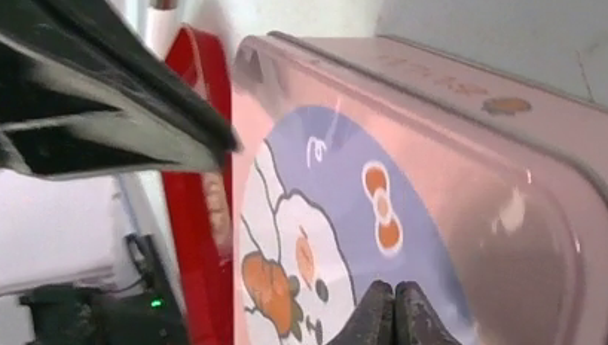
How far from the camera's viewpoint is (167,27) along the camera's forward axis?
22.67 inches

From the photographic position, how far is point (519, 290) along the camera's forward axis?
4.77 inches

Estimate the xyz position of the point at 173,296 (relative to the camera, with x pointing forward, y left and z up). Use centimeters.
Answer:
(68.0, 13.2, -12.9)

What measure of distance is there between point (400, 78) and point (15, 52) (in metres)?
0.135

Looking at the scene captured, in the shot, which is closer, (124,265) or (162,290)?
(162,290)

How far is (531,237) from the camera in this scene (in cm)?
11.7

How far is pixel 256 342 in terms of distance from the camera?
27.6 cm

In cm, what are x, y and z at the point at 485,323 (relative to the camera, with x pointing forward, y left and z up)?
(13.3, -3.9, -3.3)

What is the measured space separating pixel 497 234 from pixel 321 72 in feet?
0.281

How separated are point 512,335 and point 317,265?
3.72 inches

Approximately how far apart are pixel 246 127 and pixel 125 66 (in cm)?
4.9

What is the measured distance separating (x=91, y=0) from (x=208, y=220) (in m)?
0.322

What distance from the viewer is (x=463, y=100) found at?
0.527ft

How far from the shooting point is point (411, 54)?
9.02 inches

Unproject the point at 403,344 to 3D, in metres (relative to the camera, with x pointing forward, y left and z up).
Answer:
(0.100, -0.016, -0.028)

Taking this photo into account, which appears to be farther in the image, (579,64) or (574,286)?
(579,64)

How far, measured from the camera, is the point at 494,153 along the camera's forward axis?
128mm

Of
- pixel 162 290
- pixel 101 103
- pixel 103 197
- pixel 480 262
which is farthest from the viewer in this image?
pixel 103 197

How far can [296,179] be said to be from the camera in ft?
0.717

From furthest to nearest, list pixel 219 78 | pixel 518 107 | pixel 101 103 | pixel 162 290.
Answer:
pixel 162 290
pixel 219 78
pixel 101 103
pixel 518 107

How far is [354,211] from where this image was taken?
184mm

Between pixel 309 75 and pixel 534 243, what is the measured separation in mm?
100

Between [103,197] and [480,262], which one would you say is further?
[103,197]
